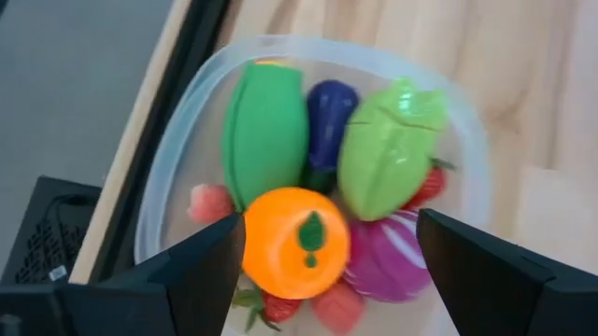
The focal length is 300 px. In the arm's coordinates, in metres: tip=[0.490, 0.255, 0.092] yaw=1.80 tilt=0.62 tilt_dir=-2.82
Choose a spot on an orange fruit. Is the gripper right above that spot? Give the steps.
Orange fruit: pixel (294, 243)
Where the gripper would land: (329, 228)
Gap right in the picture: about -0.015 m
Gap up in the picture: about -0.006 m
Picture right, in the arm's axes = (cos(yaw), sin(yaw)) = (cos(1.80), sin(1.80)) = (-0.227, 0.974)
Picture up, in the arm's axes = (-sin(yaw), cos(yaw)) = (-0.974, -0.227)
Move = gap right * picture right + gap up * picture up = -0.015 * (-0.227, 0.974) + (-0.006) * (-0.974, -0.227) = (0.009, -0.013) m
New position = tip + move = (0.490, 0.255) + (0.009, -0.013) = (0.499, 0.242) m
Length of the move = sqrt(0.009^2 + (-0.013)^2) = 0.016 m
Lined up (within 0.02 m)? 0.016 < 0.02, so yes
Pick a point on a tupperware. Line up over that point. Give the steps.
Tupperware: pixel (187, 131)
Where the gripper would land: (329, 228)
Gap right in the picture: about -0.086 m
Gap up in the picture: about 0.063 m
Picture right, in the arm's axes = (cos(yaw), sin(yaw)) = (cos(1.80), sin(1.80)) = (-0.227, 0.974)
Picture up, in the arm's axes = (-sin(yaw), cos(yaw)) = (-0.974, -0.227)
Move = gap right * picture right + gap up * picture up = -0.086 * (-0.227, 0.974) + 0.063 * (-0.974, -0.227) = (-0.042, -0.098) m
New position = tip + move = (0.490, 0.255) + (-0.042, -0.098) = (0.448, 0.157) m
Length of the move = sqrt((-0.042)^2 + (-0.098)^2) = 0.107 m
Lined up to begin with (within 0.02 m)? 0.107 >= 0.02, so no
